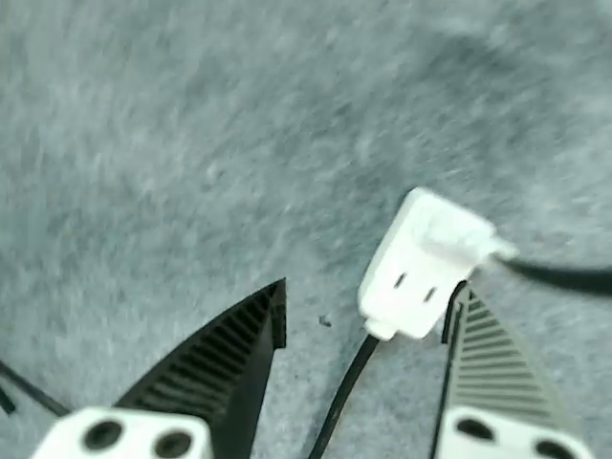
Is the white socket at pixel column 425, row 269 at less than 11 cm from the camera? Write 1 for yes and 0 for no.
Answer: 0
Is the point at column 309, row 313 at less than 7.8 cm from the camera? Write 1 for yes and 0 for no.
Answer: 0
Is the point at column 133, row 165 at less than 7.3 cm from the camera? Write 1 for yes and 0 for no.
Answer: 0
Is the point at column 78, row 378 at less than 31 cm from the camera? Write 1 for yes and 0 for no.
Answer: 1
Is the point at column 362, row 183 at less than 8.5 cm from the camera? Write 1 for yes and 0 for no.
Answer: 0
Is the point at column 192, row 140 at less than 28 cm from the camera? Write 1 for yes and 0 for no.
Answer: 1
